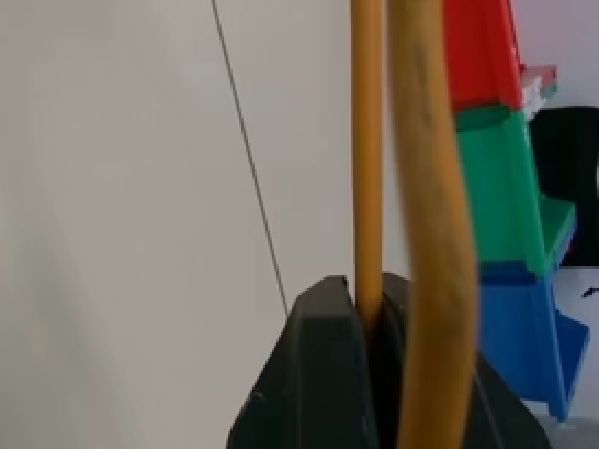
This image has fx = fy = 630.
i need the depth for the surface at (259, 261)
30.1 cm
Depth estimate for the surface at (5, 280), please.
18.7 cm
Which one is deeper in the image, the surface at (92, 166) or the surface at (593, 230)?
the surface at (593, 230)
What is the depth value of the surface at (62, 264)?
20.5 cm
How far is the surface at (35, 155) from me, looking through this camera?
20.0 cm
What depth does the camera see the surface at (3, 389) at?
18.4 cm
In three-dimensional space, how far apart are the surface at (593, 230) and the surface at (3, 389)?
56.0 cm
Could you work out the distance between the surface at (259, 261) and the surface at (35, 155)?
12.7 cm
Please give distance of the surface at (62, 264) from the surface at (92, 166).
3.7 cm
